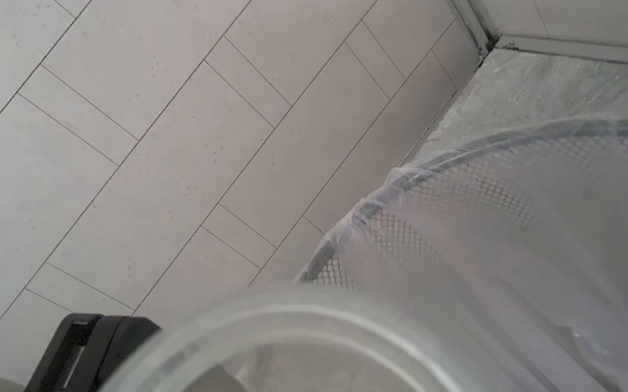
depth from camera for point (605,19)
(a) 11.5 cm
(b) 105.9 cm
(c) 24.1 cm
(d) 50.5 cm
(d)
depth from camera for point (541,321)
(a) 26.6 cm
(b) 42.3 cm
(a)
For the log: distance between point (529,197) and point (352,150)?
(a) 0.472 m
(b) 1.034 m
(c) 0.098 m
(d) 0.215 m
(a)
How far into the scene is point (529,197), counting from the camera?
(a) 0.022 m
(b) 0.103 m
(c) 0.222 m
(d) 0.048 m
(c)
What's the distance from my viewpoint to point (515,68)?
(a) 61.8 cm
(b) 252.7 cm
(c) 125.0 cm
(a)
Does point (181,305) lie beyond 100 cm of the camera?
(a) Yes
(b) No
(b)
